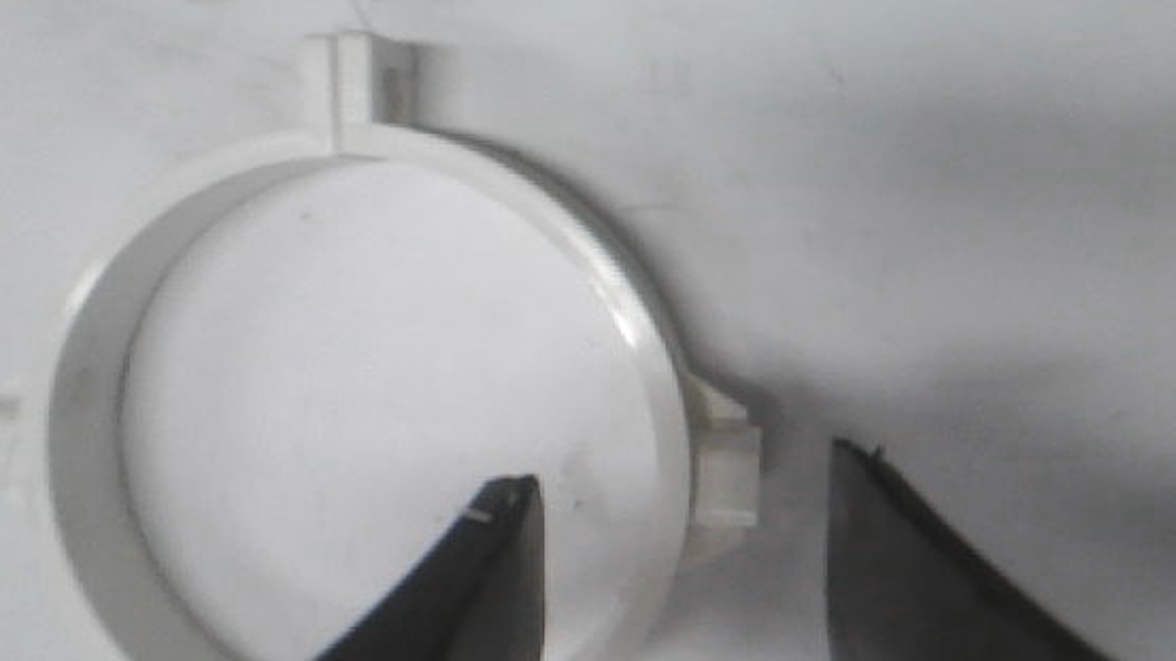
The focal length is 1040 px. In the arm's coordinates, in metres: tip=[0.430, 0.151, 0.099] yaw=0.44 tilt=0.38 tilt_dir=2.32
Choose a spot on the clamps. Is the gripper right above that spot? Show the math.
Clamps: pixel (373, 434)
Going straight down, the gripper lands at: (741, 447)
Gap right in the picture ≈ -0.072 m
Gap up in the picture ≈ 0.001 m
Picture right, in the arm's axes = (cos(yaw), sin(yaw)) = (cos(0.44), sin(0.44)) = (0.905, 0.426)
Picture up, in the arm's axes = (-sin(yaw), cos(yaw)) = (-0.426, 0.905)
Move = gap right · picture right + gap up · picture up = -0.072 · (0.905, 0.426) + 0.001 · (-0.426, 0.905) = (-0.066, -0.030) m
Target = tip + move = (0.430, 0.151) + (-0.066, -0.030) = (0.364, 0.121) m
Distance to move = √((-0.066)² + (-0.030)²) = 0.072 m
Lined up (within 0.02 m)? 0.072 ≥ 0.02, so no
